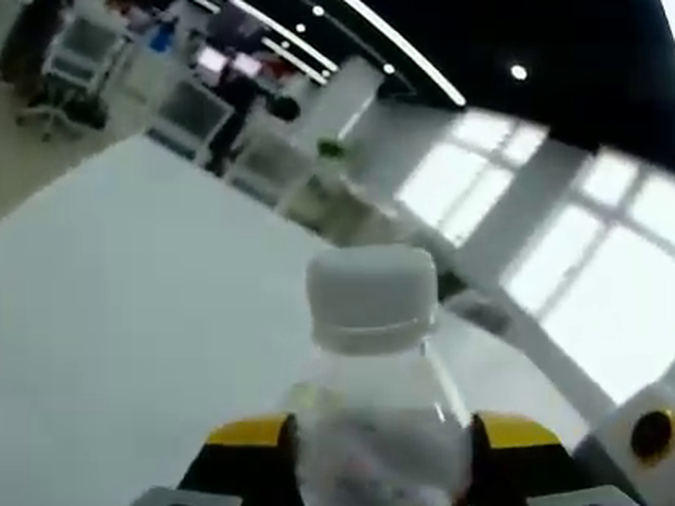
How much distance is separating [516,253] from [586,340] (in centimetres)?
109.5

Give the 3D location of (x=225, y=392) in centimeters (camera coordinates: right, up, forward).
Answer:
(-13.7, -16.2, 37.1)

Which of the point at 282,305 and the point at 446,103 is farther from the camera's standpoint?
the point at 446,103

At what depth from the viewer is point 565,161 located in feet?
9.185

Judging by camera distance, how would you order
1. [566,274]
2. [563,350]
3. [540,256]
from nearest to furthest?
1. [563,350]
2. [566,274]
3. [540,256]

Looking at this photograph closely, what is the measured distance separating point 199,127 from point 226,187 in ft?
4.063

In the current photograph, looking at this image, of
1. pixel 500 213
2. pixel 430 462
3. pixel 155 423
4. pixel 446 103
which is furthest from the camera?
pixel 446 103

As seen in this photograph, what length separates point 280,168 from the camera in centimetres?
227.6

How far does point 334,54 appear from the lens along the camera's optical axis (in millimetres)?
5647

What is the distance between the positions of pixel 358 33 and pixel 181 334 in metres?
5.471

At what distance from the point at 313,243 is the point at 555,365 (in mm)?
2153

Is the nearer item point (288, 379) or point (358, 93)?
point (288, 379)

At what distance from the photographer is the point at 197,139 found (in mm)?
2009

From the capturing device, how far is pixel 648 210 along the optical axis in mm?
1921

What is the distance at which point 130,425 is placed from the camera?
0.823 ft

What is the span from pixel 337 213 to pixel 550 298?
234.9 cm

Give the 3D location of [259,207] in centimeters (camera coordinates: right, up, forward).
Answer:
(-25.1, 14.6, 108.6)

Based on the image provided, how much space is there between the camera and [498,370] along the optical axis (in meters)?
1.215

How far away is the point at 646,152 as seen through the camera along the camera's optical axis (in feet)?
6.787

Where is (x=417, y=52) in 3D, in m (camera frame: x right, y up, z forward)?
(0.922, 2.531, 3.747)

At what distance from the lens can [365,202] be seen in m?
3.493

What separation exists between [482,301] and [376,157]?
4.353 m
